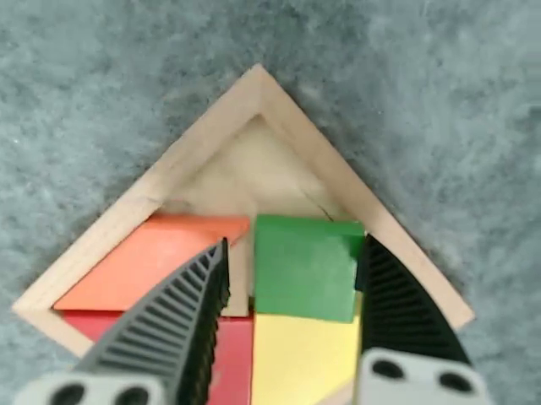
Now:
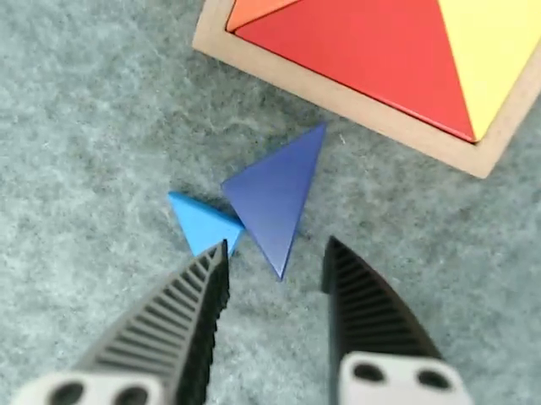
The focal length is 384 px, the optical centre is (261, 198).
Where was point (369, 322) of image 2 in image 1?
on the gripper
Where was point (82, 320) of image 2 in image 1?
out of view
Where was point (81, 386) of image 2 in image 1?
on the gripper
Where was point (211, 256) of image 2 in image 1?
on the gripper
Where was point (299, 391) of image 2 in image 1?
out of view
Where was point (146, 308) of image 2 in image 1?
on the gripper
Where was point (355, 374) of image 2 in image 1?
on the gripper
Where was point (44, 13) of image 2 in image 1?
out of view
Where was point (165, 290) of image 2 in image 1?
on the gripper
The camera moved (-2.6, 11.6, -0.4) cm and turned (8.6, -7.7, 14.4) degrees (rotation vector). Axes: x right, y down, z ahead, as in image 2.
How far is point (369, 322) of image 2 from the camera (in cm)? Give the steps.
In image 1: it moves with the camera, so can't triangulate
Depth ≈ 8.9 cm
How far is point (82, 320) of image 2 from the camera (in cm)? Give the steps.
In image 1: out of view, so can't triangulate
Depth ≈ 18.1 cm
